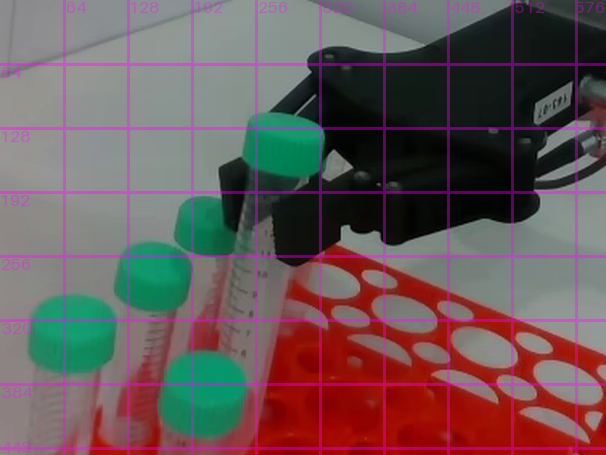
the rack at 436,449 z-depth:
34.8 cm
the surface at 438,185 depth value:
27.3 cm
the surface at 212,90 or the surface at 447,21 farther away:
the surface at 447,21
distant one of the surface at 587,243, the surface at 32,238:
the surface at 587,243
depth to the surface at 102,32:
71.1 cm
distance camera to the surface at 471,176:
27.8 cm
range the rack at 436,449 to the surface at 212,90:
40.8 cm
